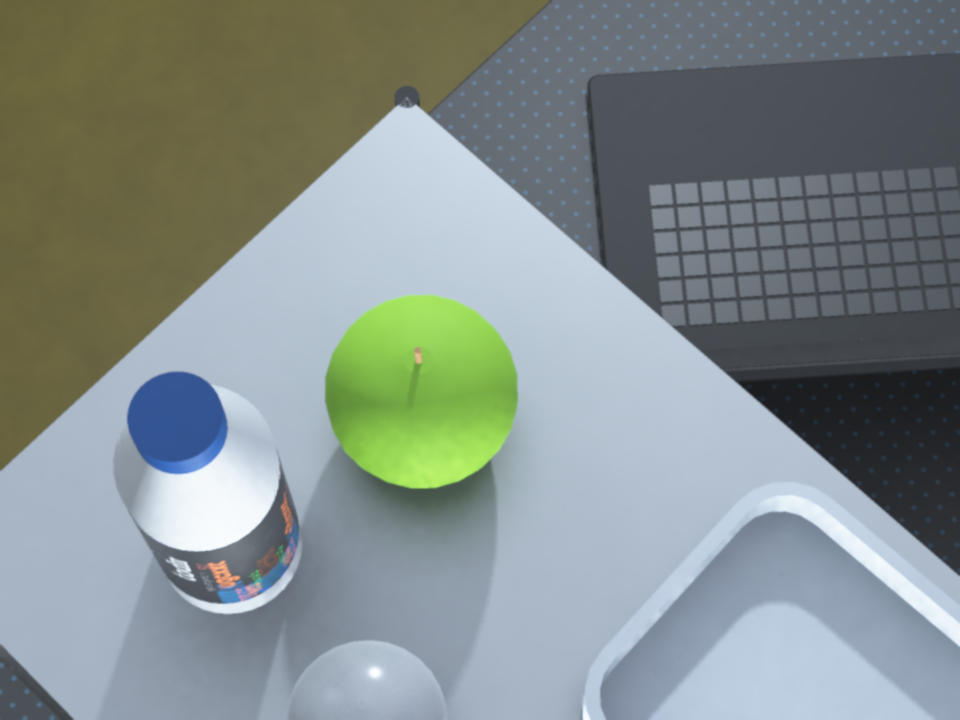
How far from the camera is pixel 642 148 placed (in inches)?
61.72

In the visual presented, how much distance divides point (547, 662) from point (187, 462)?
18.9cm

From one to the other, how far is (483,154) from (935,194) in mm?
333

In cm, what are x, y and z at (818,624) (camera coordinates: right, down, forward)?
(12.5, 9.8, 78.8)

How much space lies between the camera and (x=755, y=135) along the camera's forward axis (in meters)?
1.571

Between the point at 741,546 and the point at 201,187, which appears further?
the point at 201,187

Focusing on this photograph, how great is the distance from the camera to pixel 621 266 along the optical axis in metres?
1.535

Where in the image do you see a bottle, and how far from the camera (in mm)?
[208, 493], 684 mm

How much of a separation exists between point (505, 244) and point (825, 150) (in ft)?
2.521

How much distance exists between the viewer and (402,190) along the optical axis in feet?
2.803

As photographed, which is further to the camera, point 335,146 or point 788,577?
point 335,146

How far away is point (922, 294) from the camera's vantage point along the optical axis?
1.526 meters

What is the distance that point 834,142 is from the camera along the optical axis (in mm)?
1568

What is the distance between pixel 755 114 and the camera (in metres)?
1.577

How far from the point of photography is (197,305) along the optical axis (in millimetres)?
838

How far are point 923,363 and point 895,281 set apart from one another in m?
0.232

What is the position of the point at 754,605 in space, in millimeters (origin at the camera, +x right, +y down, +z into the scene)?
(102, 91, 791)

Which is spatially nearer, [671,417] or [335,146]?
[671,417]
